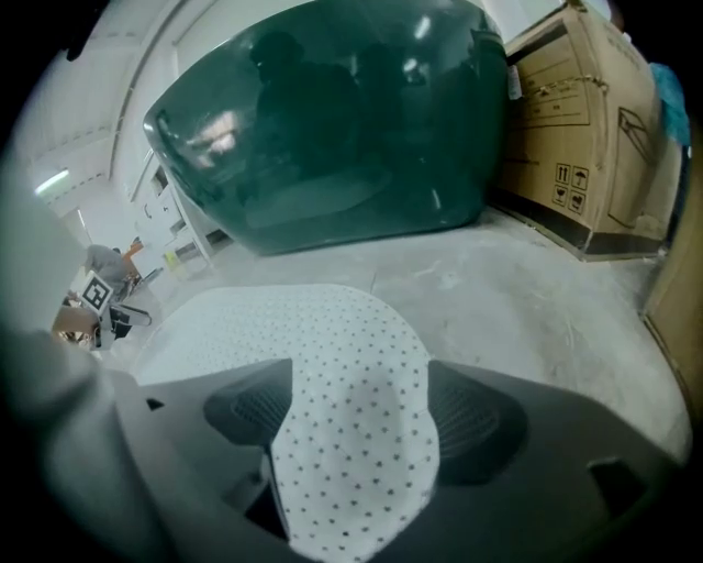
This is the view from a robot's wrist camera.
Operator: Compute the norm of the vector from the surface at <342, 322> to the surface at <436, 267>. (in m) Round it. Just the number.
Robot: 0.18
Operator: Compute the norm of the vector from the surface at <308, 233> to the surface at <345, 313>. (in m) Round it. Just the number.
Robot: 0.27
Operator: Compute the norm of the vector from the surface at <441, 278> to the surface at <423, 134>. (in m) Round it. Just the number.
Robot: 0.26
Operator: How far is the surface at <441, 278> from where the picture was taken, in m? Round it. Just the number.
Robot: 0.24
